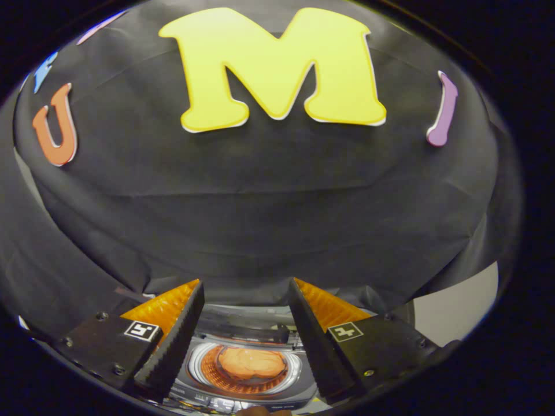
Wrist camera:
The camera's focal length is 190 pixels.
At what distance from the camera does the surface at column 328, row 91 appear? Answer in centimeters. 24.3 centimeters from the camera.
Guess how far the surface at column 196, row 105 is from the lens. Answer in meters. I'd say 0.248 meters.
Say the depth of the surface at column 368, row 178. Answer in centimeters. About 39.1 centimeters.
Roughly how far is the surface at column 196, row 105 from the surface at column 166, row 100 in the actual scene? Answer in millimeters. My estimate is 63 millimeters.
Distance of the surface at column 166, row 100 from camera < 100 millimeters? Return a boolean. False
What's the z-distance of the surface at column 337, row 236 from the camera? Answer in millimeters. It's 505 millimeters away.
